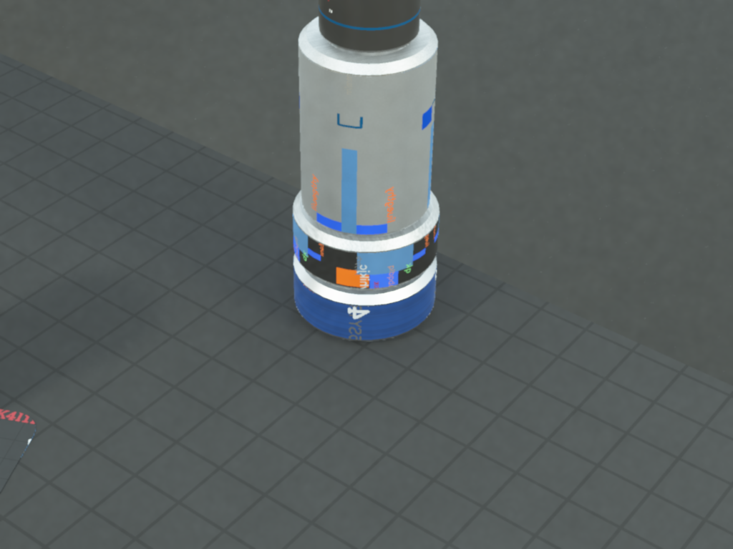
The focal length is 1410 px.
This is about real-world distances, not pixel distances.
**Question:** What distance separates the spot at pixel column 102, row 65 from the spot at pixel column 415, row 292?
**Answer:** That's roughly 2.04 m.

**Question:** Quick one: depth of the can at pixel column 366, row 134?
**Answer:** It's 0.74 m away.

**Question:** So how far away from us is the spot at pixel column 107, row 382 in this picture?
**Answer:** The spot at pixel column 107, row 382 sits about 0.79 m away.

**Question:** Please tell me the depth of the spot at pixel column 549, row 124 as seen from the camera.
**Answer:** It's roughly 2.58 m from the lens.

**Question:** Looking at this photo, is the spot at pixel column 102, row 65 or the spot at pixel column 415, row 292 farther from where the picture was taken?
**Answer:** Farther: the spot at pixel column 102, row 65

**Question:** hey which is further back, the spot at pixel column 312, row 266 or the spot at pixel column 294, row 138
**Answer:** The spot at pixel column 294, row 138, it's more distant.

